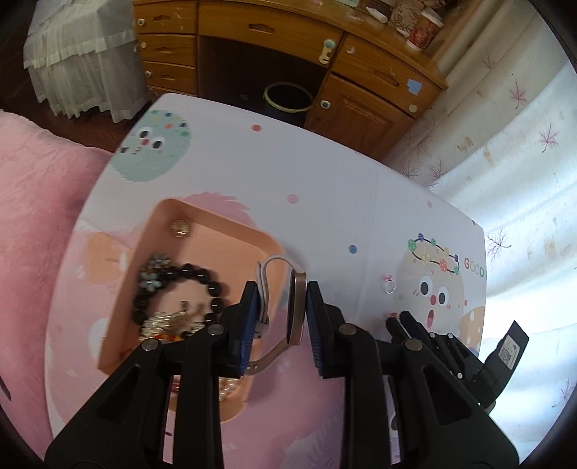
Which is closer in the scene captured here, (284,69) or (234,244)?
(234,244)

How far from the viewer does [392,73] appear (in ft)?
1.60

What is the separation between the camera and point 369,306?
0.758 ft

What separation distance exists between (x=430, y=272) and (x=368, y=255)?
11.6 centimetres

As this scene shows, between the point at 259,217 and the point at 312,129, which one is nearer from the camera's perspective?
the point at 259,217

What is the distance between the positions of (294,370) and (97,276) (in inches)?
9.27

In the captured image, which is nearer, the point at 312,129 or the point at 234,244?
the point at 234,244

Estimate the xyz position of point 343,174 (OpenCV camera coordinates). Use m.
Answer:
(0.080, -0.070, 0.284)

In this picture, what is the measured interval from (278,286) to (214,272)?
2.74 inches

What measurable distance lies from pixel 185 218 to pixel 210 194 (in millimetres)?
40

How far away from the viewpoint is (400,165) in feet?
2.21

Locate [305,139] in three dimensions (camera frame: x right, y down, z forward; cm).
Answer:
(3.1, -12.0, 29.0)

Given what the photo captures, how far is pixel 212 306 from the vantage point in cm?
18.7

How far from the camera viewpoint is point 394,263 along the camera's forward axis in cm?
25.6

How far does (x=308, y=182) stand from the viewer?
0.27 meters

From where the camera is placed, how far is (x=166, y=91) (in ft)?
2.71

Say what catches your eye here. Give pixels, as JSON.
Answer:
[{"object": "bead bracelet", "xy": [180, 289]}, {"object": "watch", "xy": [296, 307]}]

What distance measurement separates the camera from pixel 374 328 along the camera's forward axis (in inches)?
8.77
